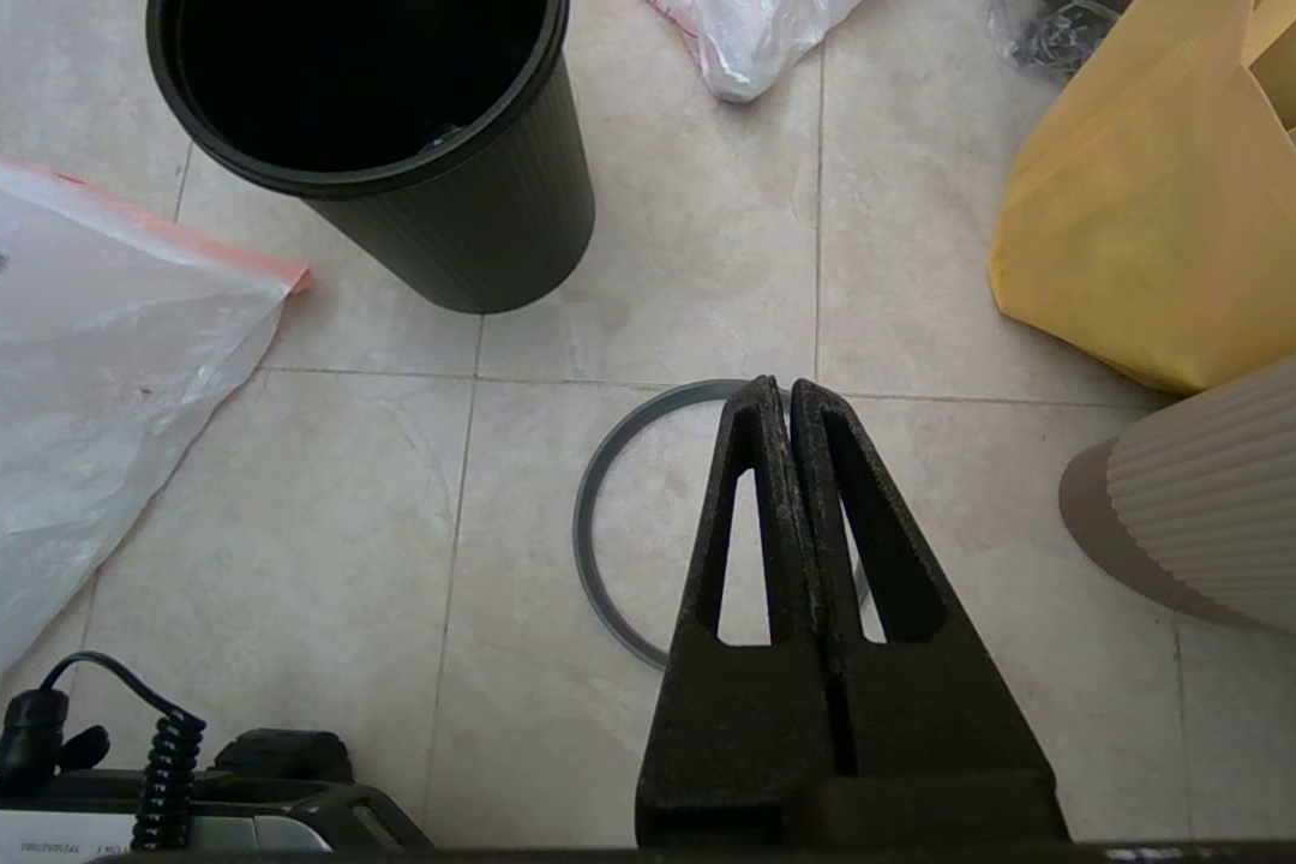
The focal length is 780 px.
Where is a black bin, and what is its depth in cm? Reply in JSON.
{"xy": [383, 106], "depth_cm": 65.6}
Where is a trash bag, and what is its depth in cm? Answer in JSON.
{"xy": [117, 313], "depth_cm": 60.5}
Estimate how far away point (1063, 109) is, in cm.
58.2
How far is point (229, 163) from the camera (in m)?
0.437
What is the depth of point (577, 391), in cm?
68.8
